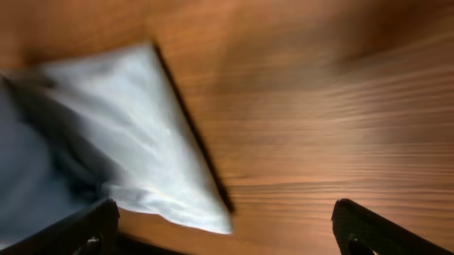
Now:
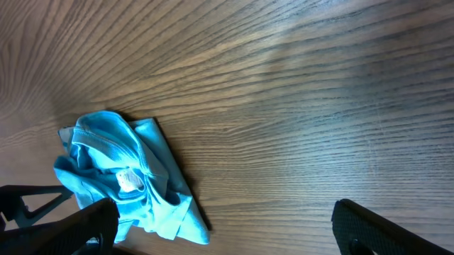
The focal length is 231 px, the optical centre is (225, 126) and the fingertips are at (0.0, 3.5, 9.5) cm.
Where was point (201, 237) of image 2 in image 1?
[223, 225]
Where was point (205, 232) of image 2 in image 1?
[227, 219]
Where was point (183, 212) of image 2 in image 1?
[197, 196]
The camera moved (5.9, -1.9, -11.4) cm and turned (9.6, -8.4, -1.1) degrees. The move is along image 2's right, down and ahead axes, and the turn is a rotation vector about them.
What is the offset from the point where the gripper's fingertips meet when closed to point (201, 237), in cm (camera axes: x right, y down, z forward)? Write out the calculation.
Match in image 1: (223, 225)
Lens distortion: small
Without the rotation = (223, 225) rotated by (-9.6, 8.4, 1.1) degrees = (256, 276)
Shift in x = 256 - 201 = 55 px
Pixels from centre = 256 - 225 = 31 px
Depth = (focal length * move right - pixels from centre * move ahead) / shift = (231 * 5.9 - 31 * (-11.4)) / 55 = (1362.9 - (-353.4)) / 55 = 1716.3 / 55 = 31.2 cm
Right of the camera ≈ -3.2 cm
Down from the camera ≈ 15.1 cm
From the fingertips = (right, down, depth) - fingertips = (-3.2, 15.1, 31.2) - (0.0, 3.5, 9.5) = (-3.2, 11.6, 21.7) cm
Would the fingertips close on that exact spot? no
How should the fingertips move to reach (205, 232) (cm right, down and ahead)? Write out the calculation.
Match in image 1: (227, 219)
Lens distortion: small
Without the rotation = (227, 219) rotated by (-9.6, 8.4, 1.1) degrees = (261, 270)
Shift in x = 261 - 205 = 56 px
Pixels from centre = 261 - 225 = 36 px
Depth = (focal length * move right - pixels from centre * move ahead) / shift = (231 * 5.9 - 36 * (-11.4)) / 56 = (1362.9 - (-410.4)) / 56 = 1773.3 / 56 = 31.7 cm
Right of the camera = (x - centre x) * depth / focal length = (205 - 225) * 31.7 / 231 = -2.7 cm
Down from the camera = (y - centre y) * depth / focal length = (232 - 126) * 31.7 / 231 = 14.5 cm
From the fingertips = (right, down, depth) - fingertips = (-2.7, 14.5, 31.7) - (0.0, 3.5, 9.5) = (-2.7, 11.0, 22.2) cm
Would the fingertips close on that exact spot? no
